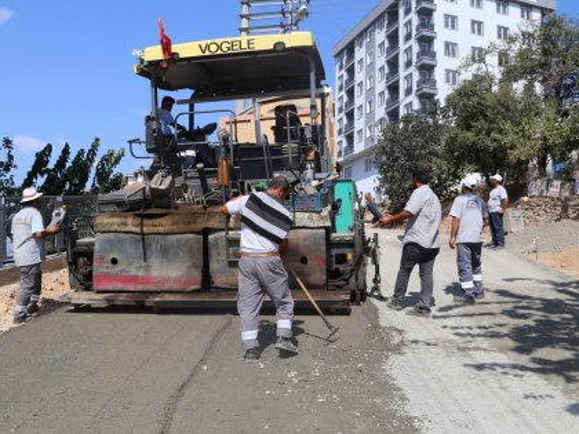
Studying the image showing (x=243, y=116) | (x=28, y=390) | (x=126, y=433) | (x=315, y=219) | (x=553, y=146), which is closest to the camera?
(x=126, y=433)

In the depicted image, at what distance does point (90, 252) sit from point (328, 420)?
444 centimetres

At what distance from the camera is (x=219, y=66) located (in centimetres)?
789

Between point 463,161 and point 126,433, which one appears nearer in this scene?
point 126,433

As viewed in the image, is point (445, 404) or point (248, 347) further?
point (248, 347)

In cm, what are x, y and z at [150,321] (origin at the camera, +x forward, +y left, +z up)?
(670, 146, -110)

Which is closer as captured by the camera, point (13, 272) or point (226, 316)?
point (226, 316)

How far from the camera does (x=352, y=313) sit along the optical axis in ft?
23.6

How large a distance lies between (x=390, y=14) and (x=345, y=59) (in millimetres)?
10884

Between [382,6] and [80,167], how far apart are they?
5056 centimetres

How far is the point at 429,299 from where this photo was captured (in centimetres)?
735

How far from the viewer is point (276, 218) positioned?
215 inches

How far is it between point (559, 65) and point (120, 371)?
26550mm

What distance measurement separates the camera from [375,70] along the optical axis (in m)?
62.2

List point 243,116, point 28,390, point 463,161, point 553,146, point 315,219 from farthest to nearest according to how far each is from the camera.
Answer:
point 463,161 → point 553,146 → point 243,116 → point 315,219 → point 28,390

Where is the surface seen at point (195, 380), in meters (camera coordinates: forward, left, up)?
(4.80, 0.71, -1.24)

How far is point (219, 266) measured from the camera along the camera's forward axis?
6862 millimetres

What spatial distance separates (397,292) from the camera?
24.6 ft

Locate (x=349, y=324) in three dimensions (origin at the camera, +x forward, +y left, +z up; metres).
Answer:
(6.65, -0.62, -1.12)

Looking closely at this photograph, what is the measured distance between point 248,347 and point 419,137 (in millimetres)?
25775

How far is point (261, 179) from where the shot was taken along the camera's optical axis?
7.75m

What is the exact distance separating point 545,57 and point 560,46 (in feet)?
4.94

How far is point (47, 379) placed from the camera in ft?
15.8
